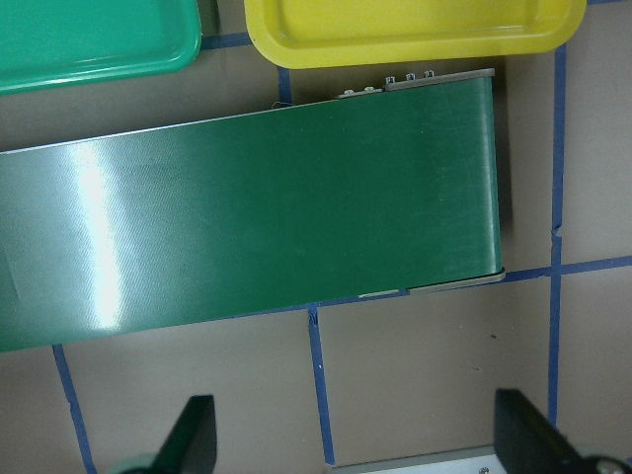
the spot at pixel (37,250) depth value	338 mm
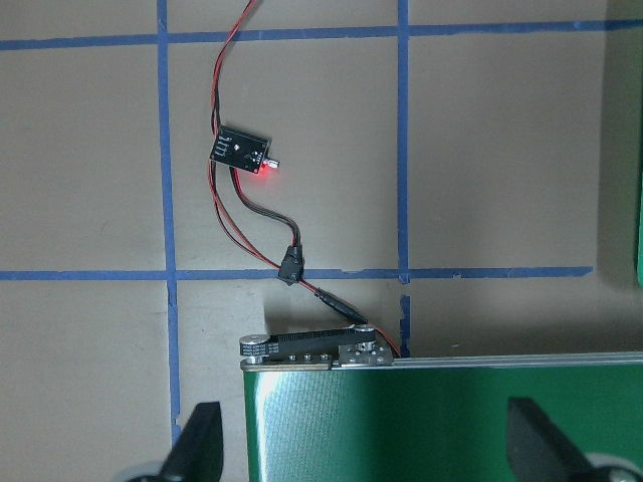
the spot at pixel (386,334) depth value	473 mm
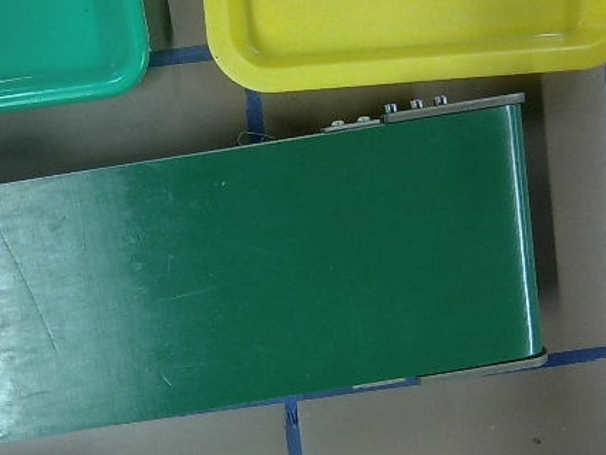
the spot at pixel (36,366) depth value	376 mm
